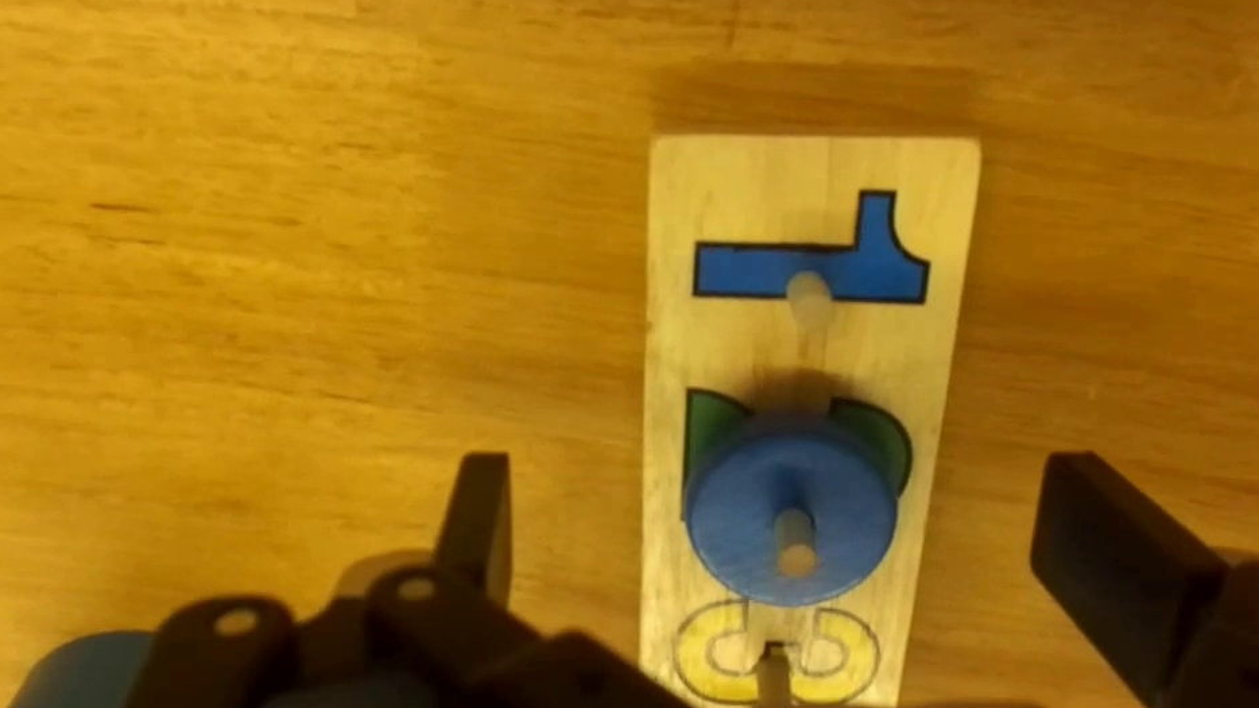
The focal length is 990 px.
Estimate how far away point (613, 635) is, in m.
0.217
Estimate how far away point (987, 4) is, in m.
0.158
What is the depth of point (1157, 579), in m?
0.129
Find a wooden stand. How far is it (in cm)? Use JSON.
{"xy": [804, 170], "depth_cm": 16.0}
